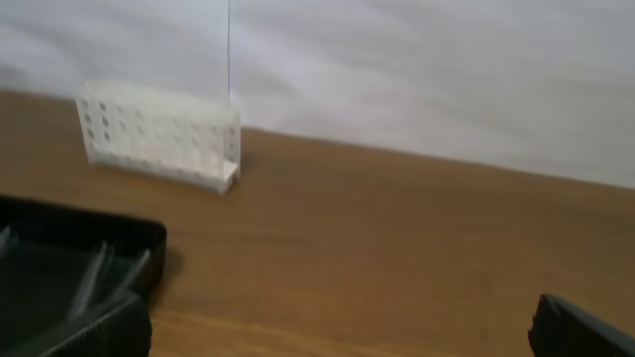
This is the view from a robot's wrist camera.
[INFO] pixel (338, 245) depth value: 413mm
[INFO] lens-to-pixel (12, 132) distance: 547mm
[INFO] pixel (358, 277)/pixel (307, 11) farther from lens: pixel (307, 11)
